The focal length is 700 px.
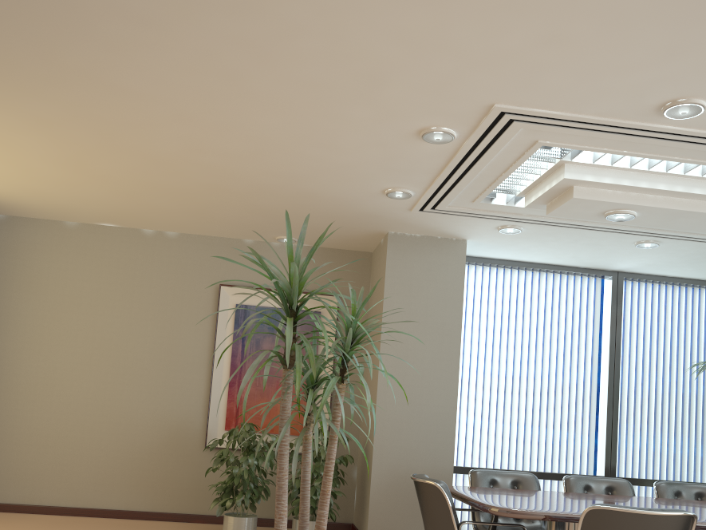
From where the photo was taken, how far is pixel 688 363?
795 cm

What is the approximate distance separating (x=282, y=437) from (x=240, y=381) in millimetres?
4783

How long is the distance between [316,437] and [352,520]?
4927mm

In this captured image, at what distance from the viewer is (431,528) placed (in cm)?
455

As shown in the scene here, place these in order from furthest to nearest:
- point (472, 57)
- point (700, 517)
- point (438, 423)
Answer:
point (438, 423), point (700, 517), point (472, 57)

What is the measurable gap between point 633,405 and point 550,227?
2666 millimetres

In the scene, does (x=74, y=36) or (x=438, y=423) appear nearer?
(x=74, y=36)

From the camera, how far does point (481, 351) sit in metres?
7.64

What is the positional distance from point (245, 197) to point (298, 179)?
0.78m

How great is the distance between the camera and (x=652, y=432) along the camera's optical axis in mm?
7739

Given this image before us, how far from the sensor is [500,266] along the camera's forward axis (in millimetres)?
7841

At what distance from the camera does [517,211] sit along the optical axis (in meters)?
6.03

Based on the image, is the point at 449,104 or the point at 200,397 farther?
the point at 200,397

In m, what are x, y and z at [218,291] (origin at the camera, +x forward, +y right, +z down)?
(7.54, -1.45, 0.29)

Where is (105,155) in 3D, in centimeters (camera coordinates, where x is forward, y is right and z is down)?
(539, -186, -82)

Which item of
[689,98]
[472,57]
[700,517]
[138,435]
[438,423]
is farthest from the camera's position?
[138,435]

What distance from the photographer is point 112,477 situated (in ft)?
23.0

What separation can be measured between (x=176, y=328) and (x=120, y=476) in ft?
5.39

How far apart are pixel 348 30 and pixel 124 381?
4998mm

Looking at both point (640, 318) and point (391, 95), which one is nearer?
point (391, 95)

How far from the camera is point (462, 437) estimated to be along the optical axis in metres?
7.42

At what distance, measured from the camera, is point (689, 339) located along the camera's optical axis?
8.01 metres

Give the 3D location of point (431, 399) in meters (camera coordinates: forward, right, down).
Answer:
(6.69, 0.75, 1.29)
